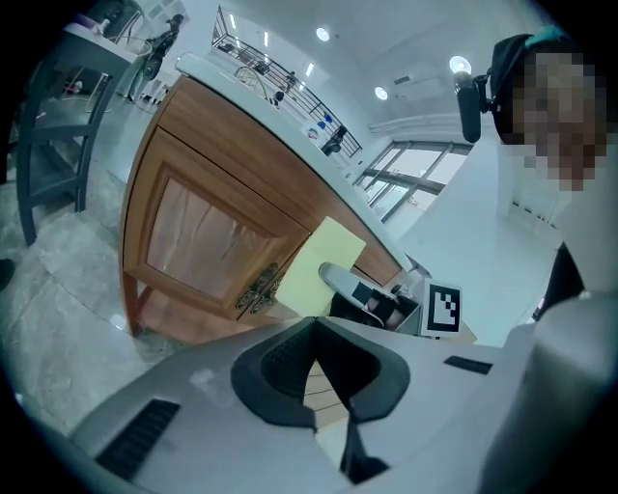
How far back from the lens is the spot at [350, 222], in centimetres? I'd estimate 24.1cm.
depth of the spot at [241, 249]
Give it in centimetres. It's about 22.4cm away.
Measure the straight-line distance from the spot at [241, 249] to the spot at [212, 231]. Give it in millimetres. It's about 54mm.
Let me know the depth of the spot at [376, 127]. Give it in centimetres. It's roughly 442.5cm from the lens.
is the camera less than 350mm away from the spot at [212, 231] Yes.
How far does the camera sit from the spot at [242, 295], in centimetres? Somewhere near 26.1cm.
